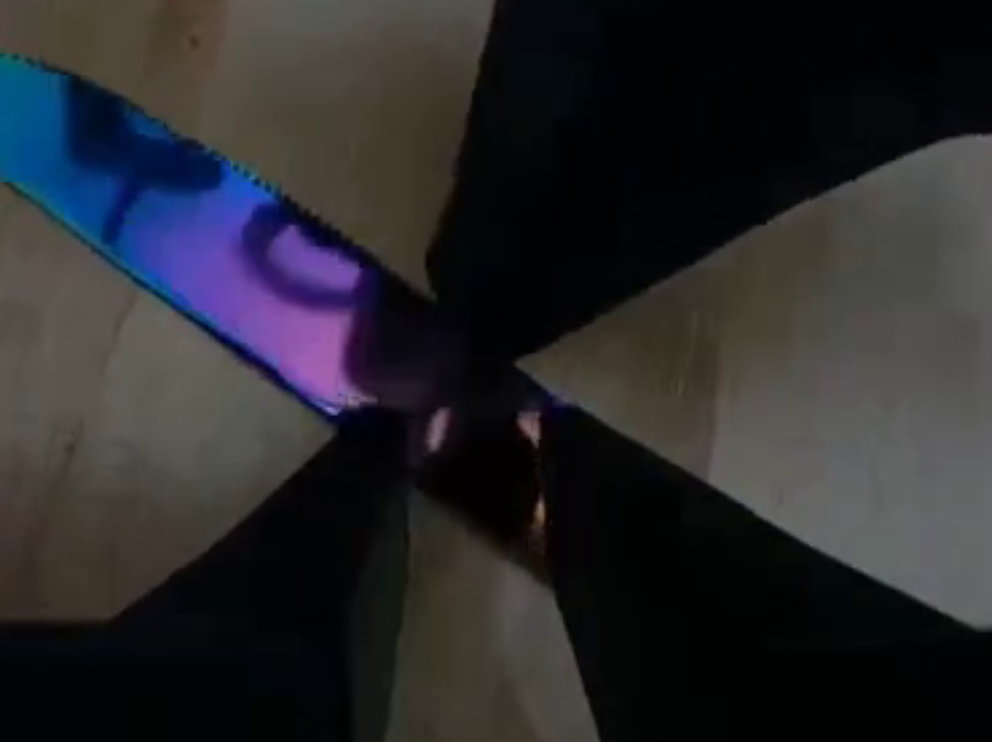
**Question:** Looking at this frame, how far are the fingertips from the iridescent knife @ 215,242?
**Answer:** My estimate: 3.9 centimetres.

